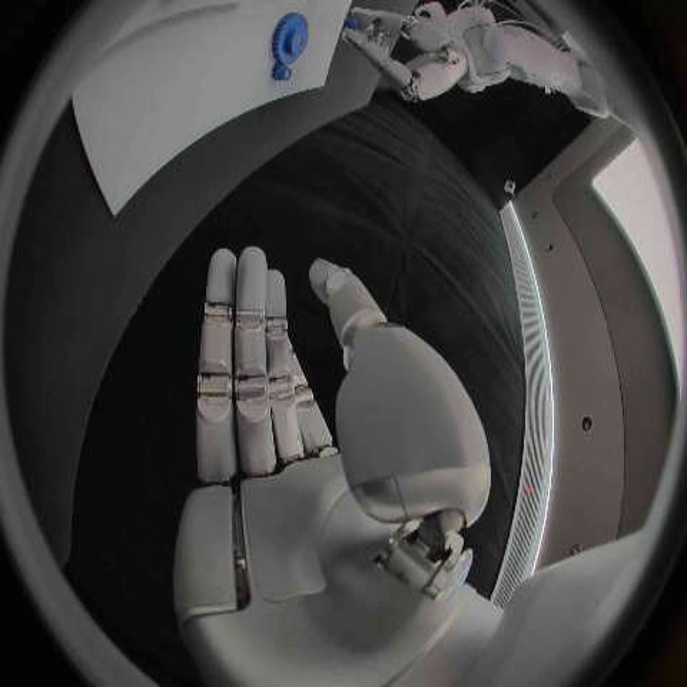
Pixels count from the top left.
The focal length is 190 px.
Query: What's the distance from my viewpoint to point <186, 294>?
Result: Around 18.7 centimeters
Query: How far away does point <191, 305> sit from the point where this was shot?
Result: Around 18.7 centimeters
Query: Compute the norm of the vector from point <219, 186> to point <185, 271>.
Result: Around 11.0 centimeters
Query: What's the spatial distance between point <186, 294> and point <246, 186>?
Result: Around 17.0 centimeters
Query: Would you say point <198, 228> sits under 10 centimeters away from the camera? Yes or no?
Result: No
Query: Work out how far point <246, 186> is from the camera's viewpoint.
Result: Around 25.0 centimeters
